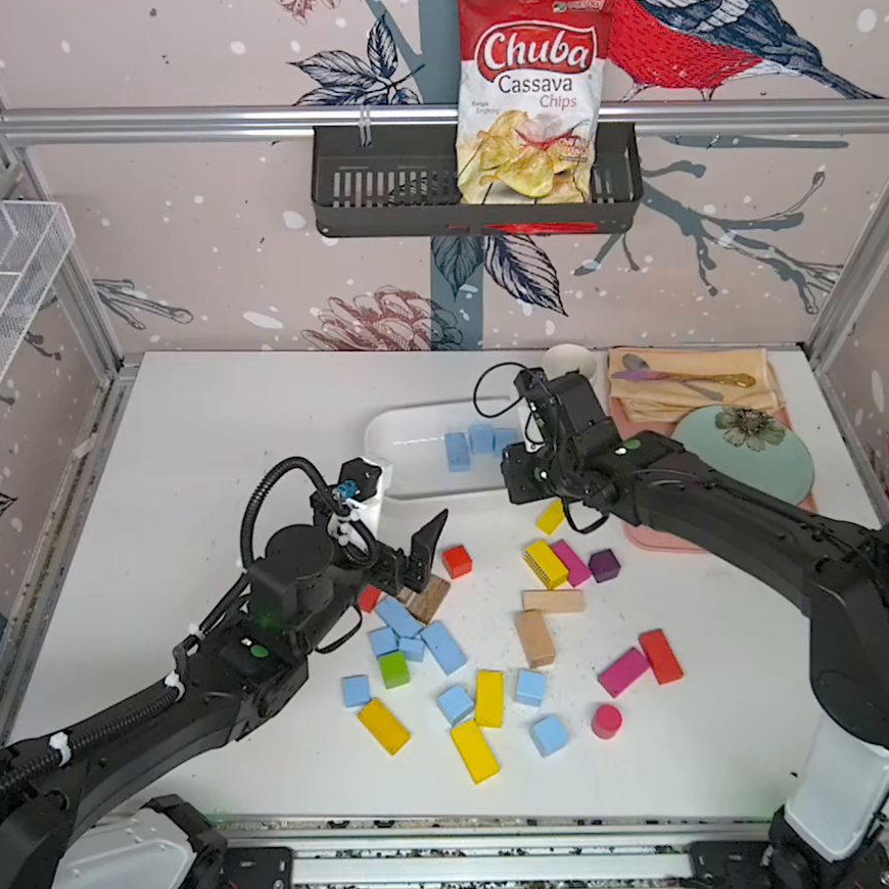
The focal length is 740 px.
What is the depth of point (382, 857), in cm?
77.4
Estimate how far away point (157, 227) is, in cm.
107.9
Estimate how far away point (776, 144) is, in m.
1.00
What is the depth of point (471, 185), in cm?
90.2
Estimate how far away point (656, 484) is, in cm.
63.0
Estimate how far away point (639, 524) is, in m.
0.66
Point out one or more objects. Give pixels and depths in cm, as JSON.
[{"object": "blue cube", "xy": [454, 701], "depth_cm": 85.5}, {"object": "white wire basket", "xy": [1, 256], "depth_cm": 91.4}, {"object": "yellow block", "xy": [490, 691], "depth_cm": 86.6}, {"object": "green cube", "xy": [393, 667], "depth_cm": 88.1}, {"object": "Chuba cassava chips bag", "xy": [530, 60], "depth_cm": 83.8}, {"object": "long blue block", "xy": [445, 648], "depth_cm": 90.5}]
